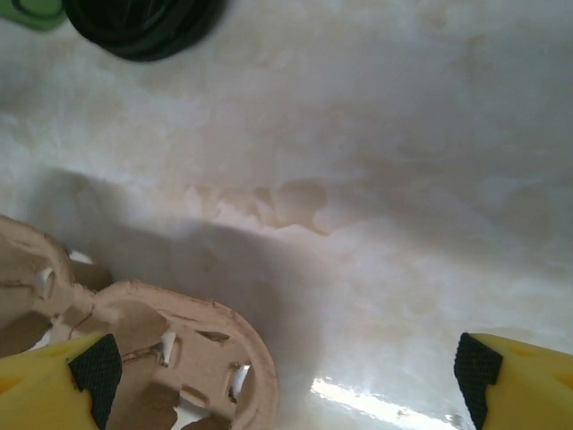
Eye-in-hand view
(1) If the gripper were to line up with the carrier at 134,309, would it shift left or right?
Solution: Compared with the jaws, the carrier at 134,309 is off to the left.
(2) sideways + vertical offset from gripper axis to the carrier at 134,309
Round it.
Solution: The in-plane displacement from the gripper axis to the carrier at 134,309 amounts to 8 centimetres to the left and 5 centimetres down.
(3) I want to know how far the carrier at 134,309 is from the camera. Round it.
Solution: The camera is separated from the carrier at 134,309 by 18 centimetres.
